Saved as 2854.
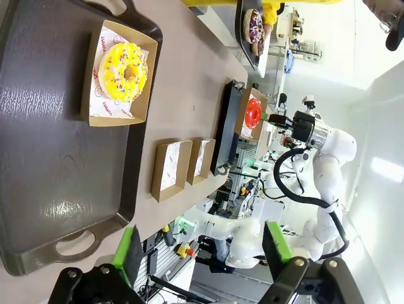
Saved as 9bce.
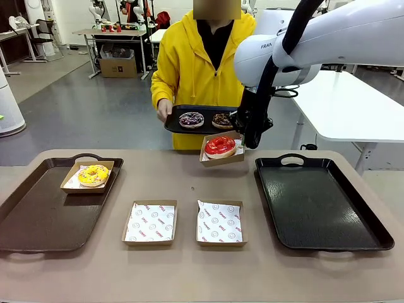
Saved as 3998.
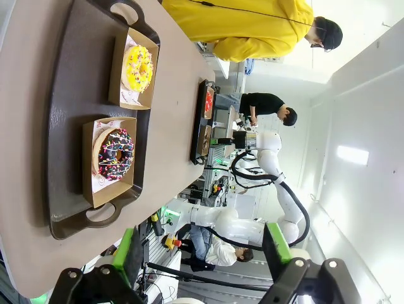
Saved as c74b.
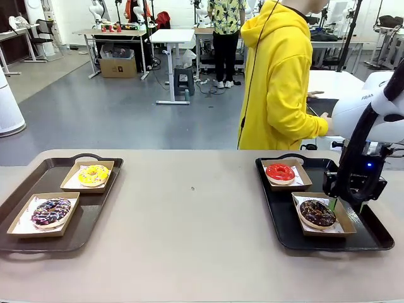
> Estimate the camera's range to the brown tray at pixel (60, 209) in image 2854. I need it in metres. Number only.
0.29
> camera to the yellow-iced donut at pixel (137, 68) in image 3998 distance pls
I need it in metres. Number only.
0.40
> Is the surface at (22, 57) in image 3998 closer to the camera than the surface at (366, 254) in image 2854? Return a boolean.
True
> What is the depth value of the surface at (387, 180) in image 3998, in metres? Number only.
1.94
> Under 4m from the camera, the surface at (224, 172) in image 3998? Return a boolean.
True
